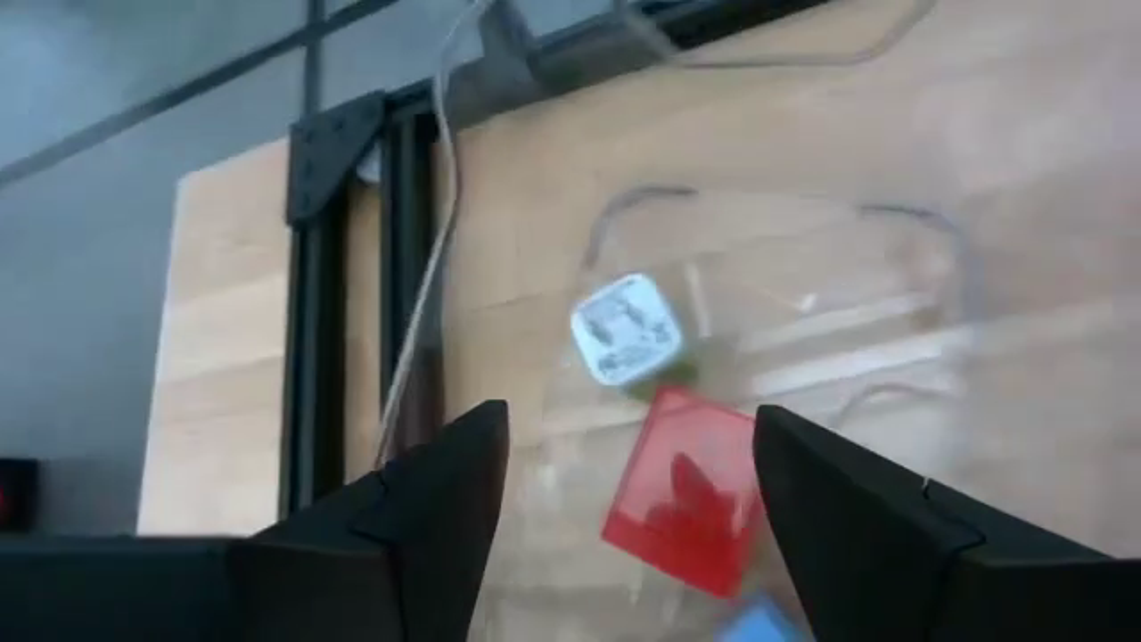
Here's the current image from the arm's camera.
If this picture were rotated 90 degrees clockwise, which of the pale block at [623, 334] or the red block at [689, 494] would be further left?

The red block.

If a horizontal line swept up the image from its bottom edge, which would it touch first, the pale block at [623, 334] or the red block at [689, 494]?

The red block.

